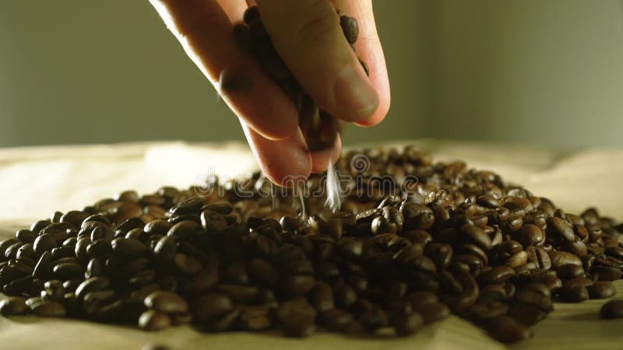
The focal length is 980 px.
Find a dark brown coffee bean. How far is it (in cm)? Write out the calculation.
Pixel: (167, 302)
Edge pixels: (145, 299), (188, 306)
Size in the image = sqrt((188 - 145)^2 + (306 - 299)^2) = 44 px
Physical size ≈ 1.1 cm
Depth = focal length * physical size / size in the image = 980 * 1.1 / 44 = 24.5 cm
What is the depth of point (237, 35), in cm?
28.3
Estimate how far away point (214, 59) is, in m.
0.29
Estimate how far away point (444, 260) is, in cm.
24.8
